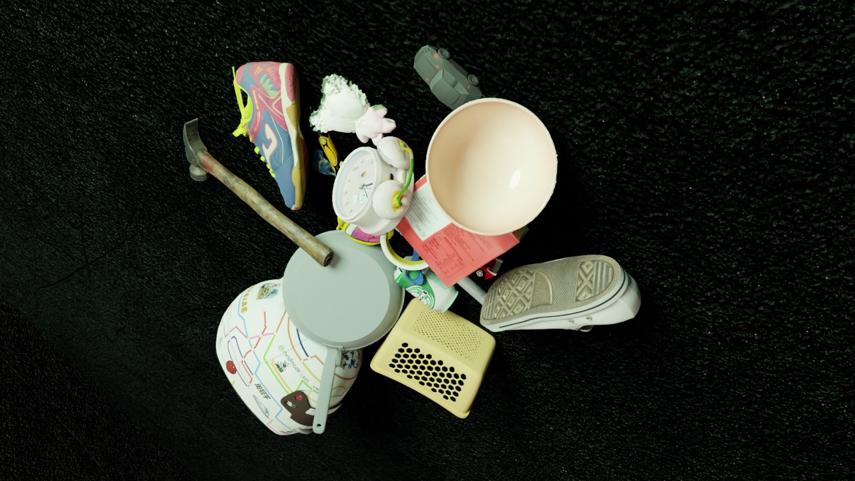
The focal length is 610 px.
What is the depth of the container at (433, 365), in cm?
105.3
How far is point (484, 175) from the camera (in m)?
0.677
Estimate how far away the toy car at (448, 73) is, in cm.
70.3
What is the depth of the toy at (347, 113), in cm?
80.4
